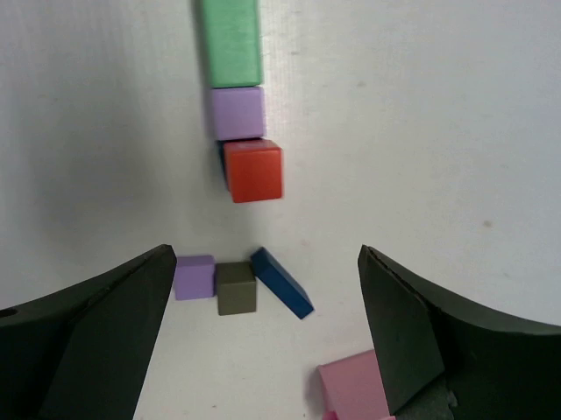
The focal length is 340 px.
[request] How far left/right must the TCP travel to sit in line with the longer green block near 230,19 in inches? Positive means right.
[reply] -0.8
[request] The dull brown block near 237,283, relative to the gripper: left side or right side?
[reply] left
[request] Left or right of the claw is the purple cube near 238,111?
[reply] left
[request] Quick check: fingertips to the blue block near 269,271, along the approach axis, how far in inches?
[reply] 1.8
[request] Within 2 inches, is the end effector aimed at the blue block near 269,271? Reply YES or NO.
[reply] NO.
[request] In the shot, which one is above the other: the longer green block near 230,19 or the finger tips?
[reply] The longer green block near 230,19.
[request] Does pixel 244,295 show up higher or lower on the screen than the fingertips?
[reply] Lower.
